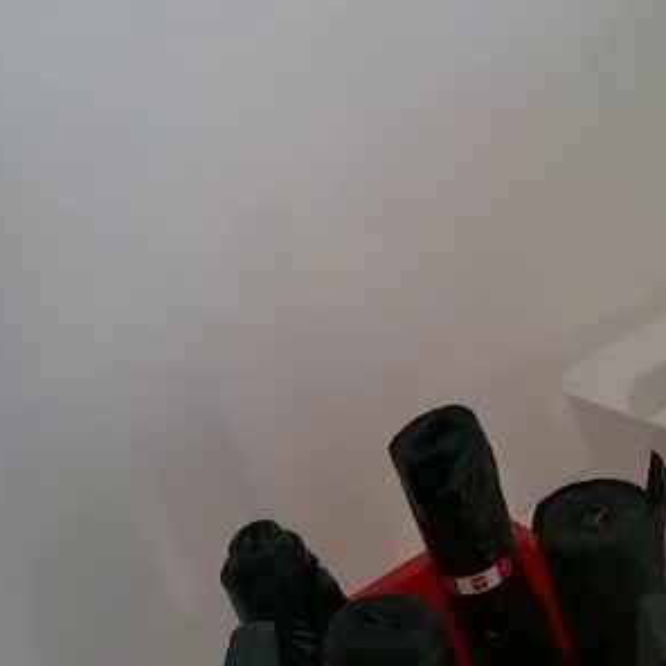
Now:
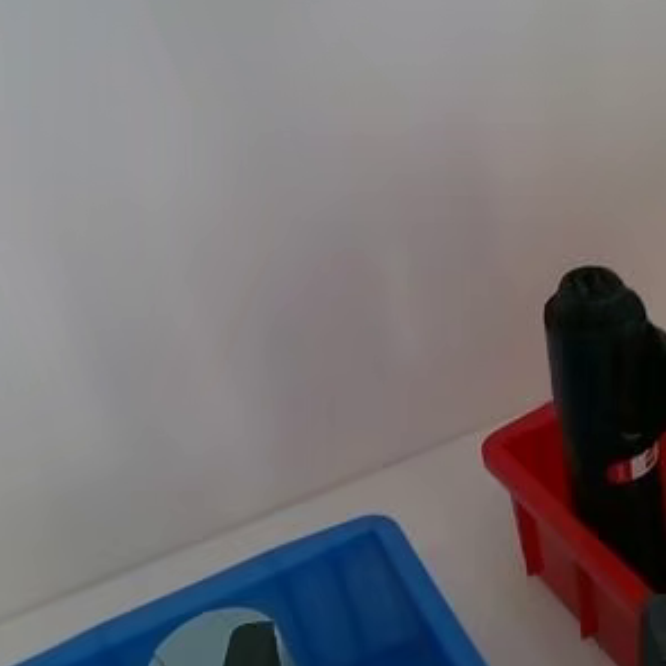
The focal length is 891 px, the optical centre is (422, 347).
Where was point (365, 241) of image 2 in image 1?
[117, 505]
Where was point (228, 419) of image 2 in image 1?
out of view
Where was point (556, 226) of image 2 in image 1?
[305, 462]
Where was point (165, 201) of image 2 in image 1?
out of view
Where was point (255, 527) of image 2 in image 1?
out of view
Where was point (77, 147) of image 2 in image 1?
out of view
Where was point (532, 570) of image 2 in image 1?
out of view
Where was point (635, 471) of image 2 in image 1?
out of view
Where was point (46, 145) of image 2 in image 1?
out of view
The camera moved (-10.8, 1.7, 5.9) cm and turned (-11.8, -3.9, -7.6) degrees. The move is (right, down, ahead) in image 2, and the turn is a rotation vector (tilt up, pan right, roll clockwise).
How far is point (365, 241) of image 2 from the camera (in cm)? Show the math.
In image 1: (117, 505)
Lens distortion: small
Without the rotation = (117, 505) rotated by (11.8, 3.9, 7.6) degrees = (181, 283)
Shift in x = 181 - 365 = -184 px
Pixels from centre = 181 - 422 = -241 px
Depth = (focal length * move right - pixels from centre * move ahead) / shift = (891 * (-10.8) - (-241) * 5.9) / (-184) = (-9622.8 - (-1421.9)) / (-184) = -8200.9 / (-184) = 44.6 cm
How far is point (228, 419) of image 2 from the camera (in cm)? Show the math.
In image 1: out of view, so can't triangulate
Depth: about 44.6 cm
